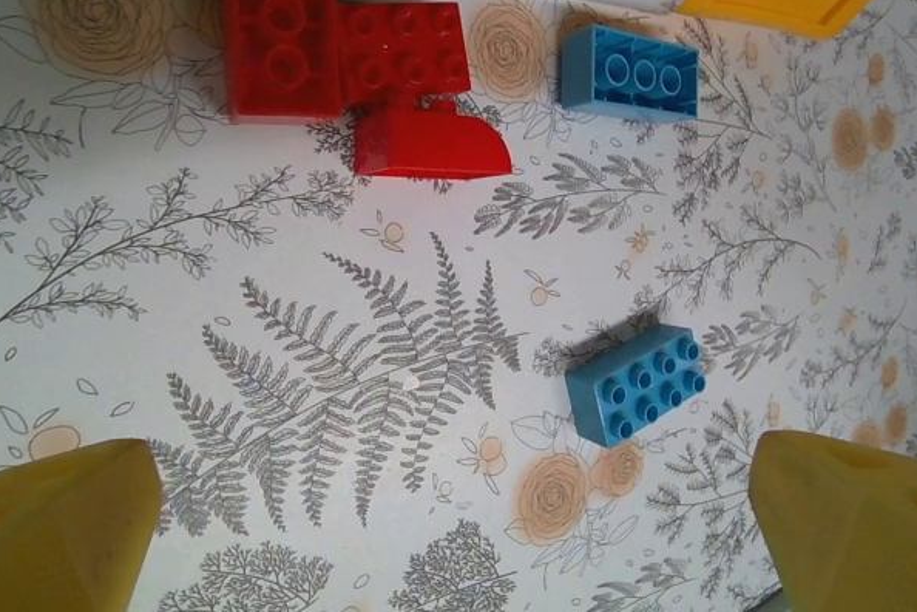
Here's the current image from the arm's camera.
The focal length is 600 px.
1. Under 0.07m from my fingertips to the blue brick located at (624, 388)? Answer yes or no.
No.
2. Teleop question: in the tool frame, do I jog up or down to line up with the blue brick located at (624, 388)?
Down.
